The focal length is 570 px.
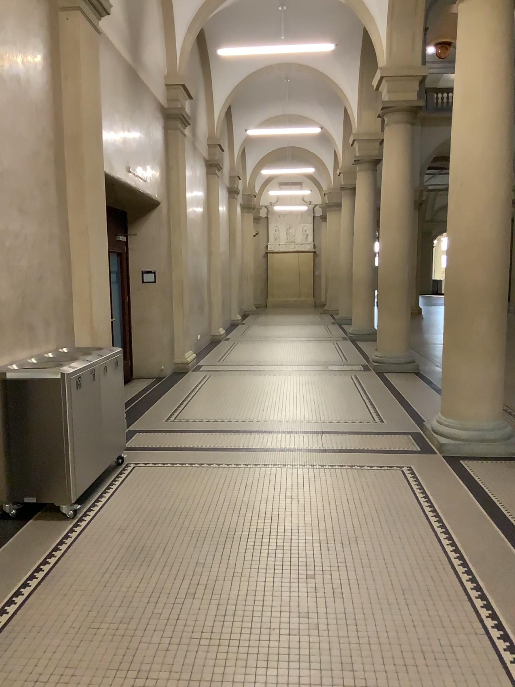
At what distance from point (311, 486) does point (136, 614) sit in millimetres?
1876

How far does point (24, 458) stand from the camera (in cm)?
384

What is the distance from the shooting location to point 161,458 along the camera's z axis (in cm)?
495

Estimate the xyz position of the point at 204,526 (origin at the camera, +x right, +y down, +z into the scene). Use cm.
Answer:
(-34, 121, 364)

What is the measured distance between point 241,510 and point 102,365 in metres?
1.58

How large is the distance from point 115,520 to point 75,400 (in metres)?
0.84

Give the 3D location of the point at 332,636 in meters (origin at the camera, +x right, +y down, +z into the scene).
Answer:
(0.34, 1.34, 2.55)

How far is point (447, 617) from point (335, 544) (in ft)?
2.73

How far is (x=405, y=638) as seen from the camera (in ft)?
8.27

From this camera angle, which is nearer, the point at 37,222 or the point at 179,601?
the point at 179,601

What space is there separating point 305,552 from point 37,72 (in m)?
3.98

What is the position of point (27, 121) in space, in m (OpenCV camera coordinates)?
(-1.72, -1.61, 4.26)

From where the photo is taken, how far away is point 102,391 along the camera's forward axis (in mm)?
4508

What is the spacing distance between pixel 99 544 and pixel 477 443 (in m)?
3.20

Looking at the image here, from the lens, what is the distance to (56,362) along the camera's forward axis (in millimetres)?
4230

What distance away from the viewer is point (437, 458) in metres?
4.80

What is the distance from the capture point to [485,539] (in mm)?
3387

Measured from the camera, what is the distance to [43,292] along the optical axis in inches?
181

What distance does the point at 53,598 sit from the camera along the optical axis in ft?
9.37
